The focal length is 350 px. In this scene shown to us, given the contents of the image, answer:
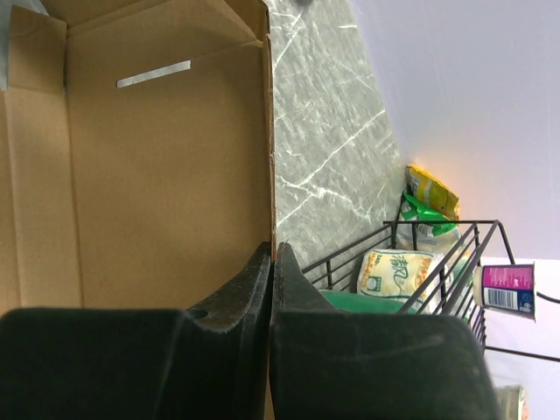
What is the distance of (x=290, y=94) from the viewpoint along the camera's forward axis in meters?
0.38

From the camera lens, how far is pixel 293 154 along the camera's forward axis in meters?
0.38

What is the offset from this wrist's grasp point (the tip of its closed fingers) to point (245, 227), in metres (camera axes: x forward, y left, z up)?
(0.008, 0.013, 0.009)

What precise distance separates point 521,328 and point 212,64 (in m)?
0.68

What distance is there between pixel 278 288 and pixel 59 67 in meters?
0.20

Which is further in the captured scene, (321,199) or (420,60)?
(420,60)

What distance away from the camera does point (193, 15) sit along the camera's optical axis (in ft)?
0.55

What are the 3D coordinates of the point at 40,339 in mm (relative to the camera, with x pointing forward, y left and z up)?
(32, 23, -12)

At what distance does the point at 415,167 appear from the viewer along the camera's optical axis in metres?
0.67

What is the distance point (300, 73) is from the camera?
15.73 inches

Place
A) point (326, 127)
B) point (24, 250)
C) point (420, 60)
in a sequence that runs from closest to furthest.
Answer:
1. point (24, 250)
2. point (326, 127)
3. point (420, 60)

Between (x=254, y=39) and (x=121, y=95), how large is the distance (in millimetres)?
83

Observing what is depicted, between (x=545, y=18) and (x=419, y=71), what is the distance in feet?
0.55

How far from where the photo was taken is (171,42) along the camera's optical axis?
6.81 inches

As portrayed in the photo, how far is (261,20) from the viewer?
0.495ft

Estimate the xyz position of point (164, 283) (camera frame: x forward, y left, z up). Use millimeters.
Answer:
(174, 61, -38)

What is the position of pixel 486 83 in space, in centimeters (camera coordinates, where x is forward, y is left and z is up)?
(52.0, -30.4, 19.0)

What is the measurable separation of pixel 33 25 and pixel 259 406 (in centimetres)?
22.4

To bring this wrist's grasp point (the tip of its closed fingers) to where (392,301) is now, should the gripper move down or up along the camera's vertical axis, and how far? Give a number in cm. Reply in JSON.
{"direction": "down", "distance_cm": 6.0}

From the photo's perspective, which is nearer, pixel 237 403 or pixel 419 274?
pixel 237 403

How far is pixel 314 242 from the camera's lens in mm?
406

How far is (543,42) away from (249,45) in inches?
19.29

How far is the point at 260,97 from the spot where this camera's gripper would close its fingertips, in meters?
0.07

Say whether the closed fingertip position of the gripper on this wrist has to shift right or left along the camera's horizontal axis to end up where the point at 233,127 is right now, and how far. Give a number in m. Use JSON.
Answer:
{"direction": "left", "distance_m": 0.019}

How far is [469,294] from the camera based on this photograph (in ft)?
1.43

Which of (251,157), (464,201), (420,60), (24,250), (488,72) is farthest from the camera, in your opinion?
(464,201)

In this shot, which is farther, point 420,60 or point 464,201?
point 464,201
